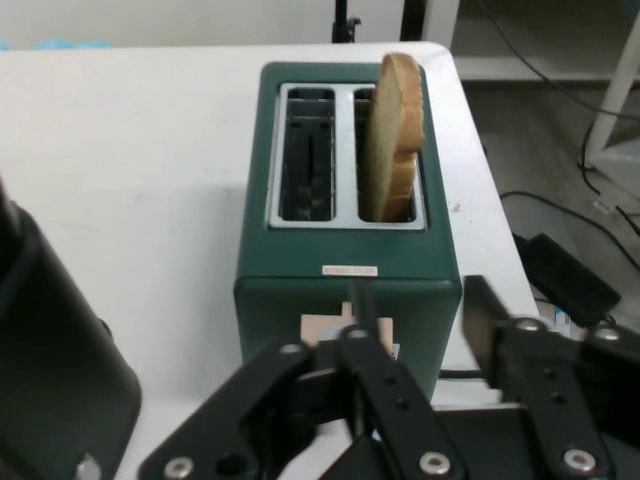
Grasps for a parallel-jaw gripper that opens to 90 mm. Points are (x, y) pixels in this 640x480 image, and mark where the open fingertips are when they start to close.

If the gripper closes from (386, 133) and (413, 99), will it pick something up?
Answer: No

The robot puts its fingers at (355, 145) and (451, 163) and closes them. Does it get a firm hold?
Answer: Yes

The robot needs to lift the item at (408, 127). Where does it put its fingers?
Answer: [[369, 116], [430, 115]]

